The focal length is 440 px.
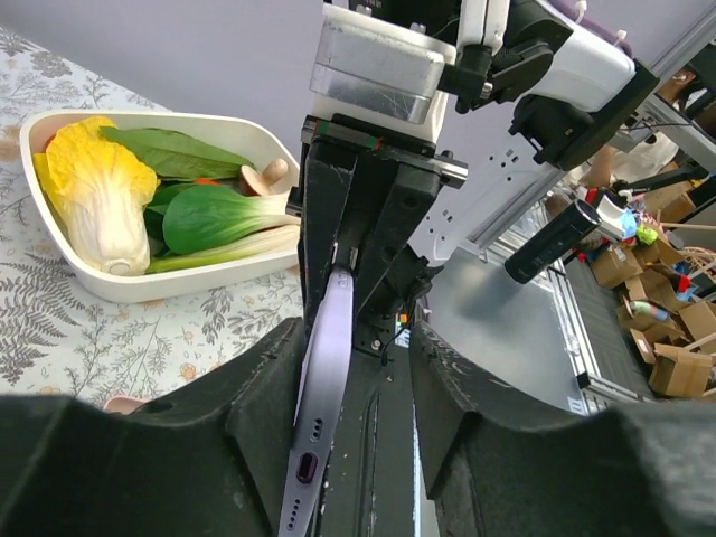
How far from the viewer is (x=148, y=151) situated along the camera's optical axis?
1.862ft

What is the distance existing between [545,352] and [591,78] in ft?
1.986

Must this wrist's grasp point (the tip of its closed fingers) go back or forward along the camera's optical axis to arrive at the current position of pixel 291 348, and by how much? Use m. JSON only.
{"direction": "back", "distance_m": 0.030}

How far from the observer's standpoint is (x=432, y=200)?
0.641 feet

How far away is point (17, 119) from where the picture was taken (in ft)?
1.950

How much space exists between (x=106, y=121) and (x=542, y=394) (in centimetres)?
79.6

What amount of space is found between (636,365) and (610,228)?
5.723 feet

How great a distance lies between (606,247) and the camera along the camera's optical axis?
124.29 inches

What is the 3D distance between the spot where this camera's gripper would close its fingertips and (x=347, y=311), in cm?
1.0

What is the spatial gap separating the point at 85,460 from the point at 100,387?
19.19 inches

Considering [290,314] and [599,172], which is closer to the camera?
[290,314]

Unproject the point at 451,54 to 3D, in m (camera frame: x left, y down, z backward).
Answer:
(-0.031, -0.073, -0.145)

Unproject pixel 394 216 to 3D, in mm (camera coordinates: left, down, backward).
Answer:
(-16, -26, -205)

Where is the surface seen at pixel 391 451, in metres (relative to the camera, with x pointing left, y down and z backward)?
(-0.041, 0.231, -0.562)

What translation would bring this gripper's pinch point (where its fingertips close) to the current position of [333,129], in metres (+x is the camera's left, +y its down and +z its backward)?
(0.010, -0.083, -0.046)

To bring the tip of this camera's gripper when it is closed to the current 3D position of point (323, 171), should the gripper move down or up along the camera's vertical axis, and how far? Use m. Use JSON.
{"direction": "up", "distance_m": 0.064}

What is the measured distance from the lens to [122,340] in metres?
0.484

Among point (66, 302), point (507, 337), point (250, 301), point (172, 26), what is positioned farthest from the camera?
point (507, 337)

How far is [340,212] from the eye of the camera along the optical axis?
20.6 centimetres

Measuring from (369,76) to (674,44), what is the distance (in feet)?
2.692

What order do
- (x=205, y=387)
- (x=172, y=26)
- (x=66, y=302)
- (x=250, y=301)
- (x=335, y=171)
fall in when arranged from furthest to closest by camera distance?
(x=172, y=26) > (x=250, y=301) > (x=66, y=302) > (x=335, y=171) > (x=205, y=387)

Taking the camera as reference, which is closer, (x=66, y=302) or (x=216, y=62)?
(x=66, y=302)

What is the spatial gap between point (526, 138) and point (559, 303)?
0.620 meters

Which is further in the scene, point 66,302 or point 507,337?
point 507,337

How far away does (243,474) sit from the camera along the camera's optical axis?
0.235 feet

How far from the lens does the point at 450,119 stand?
808mm

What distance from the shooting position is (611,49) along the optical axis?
37.5cm
